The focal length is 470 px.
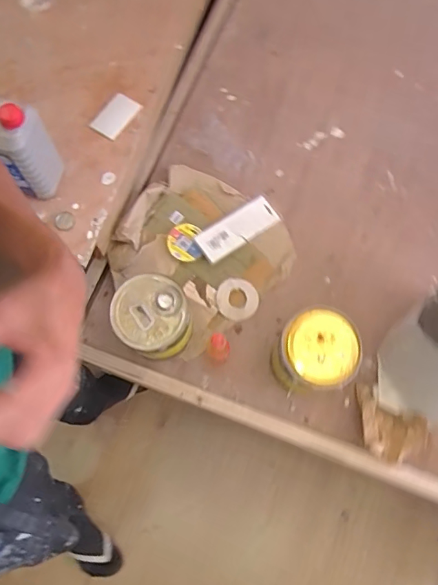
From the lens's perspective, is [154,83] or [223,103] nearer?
[154,83]

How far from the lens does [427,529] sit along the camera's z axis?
1.295 metres

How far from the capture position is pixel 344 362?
91.2 cm

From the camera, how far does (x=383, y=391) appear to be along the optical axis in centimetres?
107.0

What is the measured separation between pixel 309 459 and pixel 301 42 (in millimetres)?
1203

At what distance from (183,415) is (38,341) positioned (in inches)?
45.68

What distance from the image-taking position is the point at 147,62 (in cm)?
102.9

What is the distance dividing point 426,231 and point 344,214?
0.677ft

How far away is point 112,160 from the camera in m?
1.023

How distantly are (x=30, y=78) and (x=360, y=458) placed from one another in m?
1.093

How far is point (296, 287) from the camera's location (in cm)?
116.7

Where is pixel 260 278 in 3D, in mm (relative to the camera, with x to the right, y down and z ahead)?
(101, -34, 1129)

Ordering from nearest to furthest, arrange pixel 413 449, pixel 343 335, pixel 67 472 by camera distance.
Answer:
pixel 343 335, pixel 413 449, pixel 67 472

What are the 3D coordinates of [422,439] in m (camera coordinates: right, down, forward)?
(0.444, 0.320, 1.016)

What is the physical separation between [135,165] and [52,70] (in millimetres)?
272

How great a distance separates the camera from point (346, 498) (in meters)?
1.357

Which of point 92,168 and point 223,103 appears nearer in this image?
point 92,168

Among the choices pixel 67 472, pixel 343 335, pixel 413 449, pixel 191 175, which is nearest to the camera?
pixel 343 335

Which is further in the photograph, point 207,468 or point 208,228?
point 207,468

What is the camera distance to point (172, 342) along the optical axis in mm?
921

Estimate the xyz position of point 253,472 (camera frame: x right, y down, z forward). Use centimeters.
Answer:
(10.5, 54.5, 141.3)

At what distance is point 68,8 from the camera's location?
103.0 centimetres

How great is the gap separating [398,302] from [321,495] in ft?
2.108
